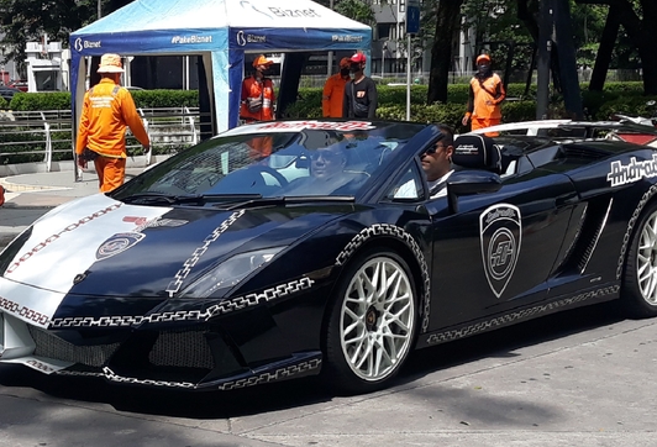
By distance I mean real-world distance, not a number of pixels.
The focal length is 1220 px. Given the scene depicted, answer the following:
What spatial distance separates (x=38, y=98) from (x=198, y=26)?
2693cm

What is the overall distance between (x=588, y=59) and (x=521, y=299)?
67502 millimetres

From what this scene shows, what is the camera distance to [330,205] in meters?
5.86

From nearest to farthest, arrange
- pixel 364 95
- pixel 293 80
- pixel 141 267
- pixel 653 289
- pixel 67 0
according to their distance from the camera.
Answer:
pixel 141 267
pixel 653 289
pixel 364 95
pixel 293 80
pixel 67 0

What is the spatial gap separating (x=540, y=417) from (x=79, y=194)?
12897 mm

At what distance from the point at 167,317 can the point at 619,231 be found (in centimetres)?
327

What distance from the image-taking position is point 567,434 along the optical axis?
16.9 feet

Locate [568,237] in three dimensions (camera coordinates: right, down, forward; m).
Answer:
(1.38, 0.08, 6.98)

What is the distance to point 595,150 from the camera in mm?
7491

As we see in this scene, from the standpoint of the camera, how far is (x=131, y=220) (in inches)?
233

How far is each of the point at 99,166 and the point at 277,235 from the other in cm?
648

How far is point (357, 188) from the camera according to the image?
19.8ft

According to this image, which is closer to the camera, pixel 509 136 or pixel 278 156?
pixel 278 156

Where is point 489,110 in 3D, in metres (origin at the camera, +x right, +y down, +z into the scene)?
(2.22, -1.55, 16.78)

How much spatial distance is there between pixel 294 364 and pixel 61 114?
3121 cm

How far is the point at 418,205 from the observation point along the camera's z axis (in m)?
6.11

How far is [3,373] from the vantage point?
6.23 meters

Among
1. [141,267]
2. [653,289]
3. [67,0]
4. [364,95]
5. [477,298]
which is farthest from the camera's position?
[67,0]

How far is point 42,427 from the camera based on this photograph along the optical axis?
17.0ft

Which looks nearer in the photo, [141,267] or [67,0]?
[141,267]

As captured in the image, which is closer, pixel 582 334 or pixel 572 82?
pixel 582 334

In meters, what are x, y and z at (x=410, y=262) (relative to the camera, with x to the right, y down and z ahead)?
(0.40, 0.19, 5.96)

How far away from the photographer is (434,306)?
20.0ft
